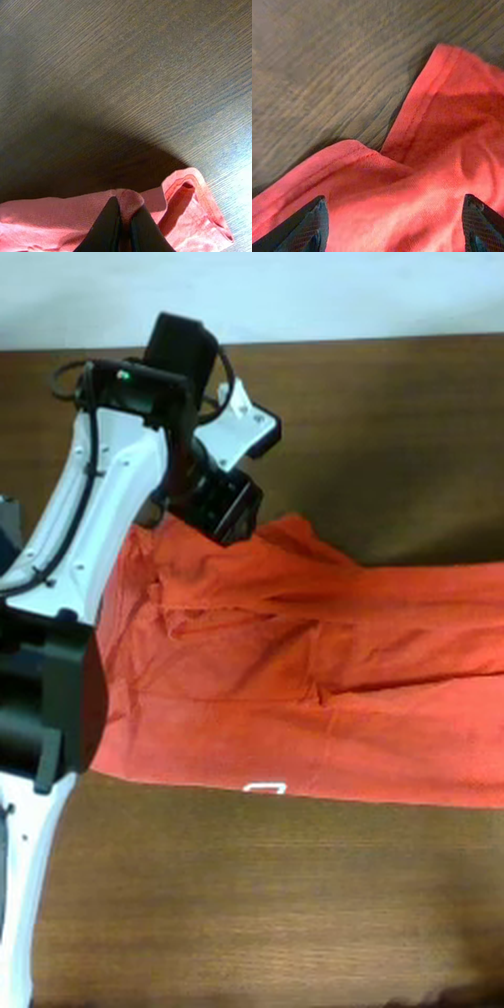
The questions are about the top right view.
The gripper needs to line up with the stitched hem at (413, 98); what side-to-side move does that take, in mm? Should be 11 mm to the right.
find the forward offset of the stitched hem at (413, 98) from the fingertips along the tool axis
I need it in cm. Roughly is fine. About 6 cm along the axis.
